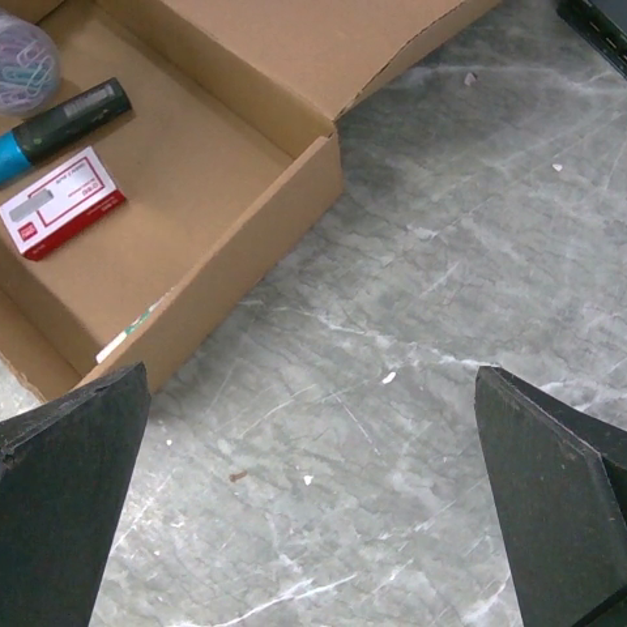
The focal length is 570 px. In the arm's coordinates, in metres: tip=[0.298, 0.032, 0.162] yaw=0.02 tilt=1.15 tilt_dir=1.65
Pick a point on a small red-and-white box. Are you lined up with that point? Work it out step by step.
Small red-and-white box: at (75, 195)
Where the gripper would land, going straight down: (359, 427)
Gap right in the picture ≈ -0.167 m
Gap up in the picture ≈ 0.134 m
Picture right, in the arm's axes = (cos(yaw), sin(yaw)) = (cos(0.02), sin(0.02)) = (1.000, 0.020)
Picture up, in the arm's axes = (-sin(yaw), cos(yaw)) = (-0.020, 1.000)
Move = gap right · picture right + gap up · picture up = -0.167 · (1.000, 0.020) + 0.134 · (-0.020, 1.000) = (-0.170, 0.131) m
New position = tip + move = (0.298, 0.032) + (-0.170, 0.131) = (0.128, 0.163) m
Distance to move = √((-0.170)² + 0.131²) = 0.215 m
Lined up (within 0.02 m)? 0.215 ≥ 0.02, so no
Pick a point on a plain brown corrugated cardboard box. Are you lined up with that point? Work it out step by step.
Plain brown corrugated cardboard box: at (243, 72)
Where the gripper would land, going straight down: (359, 427)
Gap right in the picture ≈ -0.057 m
Gap up in the picture ≈ 0.185 m
Picture right, in the arm's axes = (cos(yaw), sin(yaw)) = (cos(0.02), sin(0.02)) = (1.000, 0.020)
Picture up, in the arm's axes = (-sin(yaw), cos(yaw)) = (-0.020, 1.000)
Move = gap right · picture right + gap up · picture up = -0.057 · (1.000, 0.020) + 0.185 · (-0.020, 1.000) = (-0.061, 0.184) m
New position = tip + move = (0.298, 0.032) + (-0.061, 0.184) = (0.237, 0.216) m
Distance to move = √((-0.061)² + 0.184²) = 0.194 m
Lined up (within 0.02 m)? 0.194 ≥ 0.02, so no
